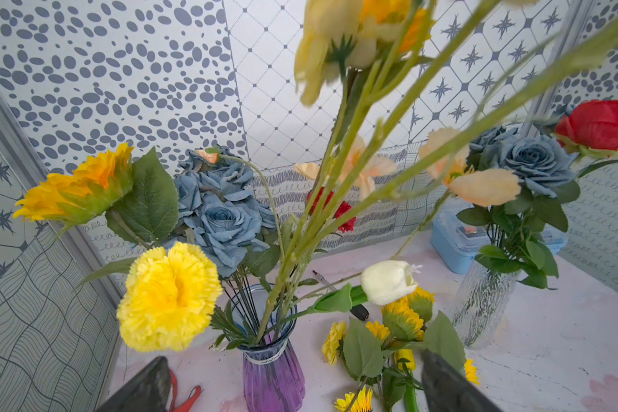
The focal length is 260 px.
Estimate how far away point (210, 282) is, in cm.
16.0
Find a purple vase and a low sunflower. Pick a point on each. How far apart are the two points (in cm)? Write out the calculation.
Purple vase: at (272, 369), depth ≈ 36.2 cm
Low sunflower: at (72, 198), depth ≈ 19.8 cm
Offset across the image ≈ 25.0 cm
Depth offset = 36.2 - 19.8 = 16.4 cm
Distance = √(offset across the image² + depth offset²) = √(25.0² + 16.4²) = 29.9 cm
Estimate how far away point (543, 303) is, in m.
0.579
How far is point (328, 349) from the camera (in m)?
0.479
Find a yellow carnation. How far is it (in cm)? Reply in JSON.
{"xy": [338, 328], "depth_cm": 49.2}
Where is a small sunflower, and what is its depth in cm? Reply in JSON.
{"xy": [361, 409], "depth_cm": 40.8}
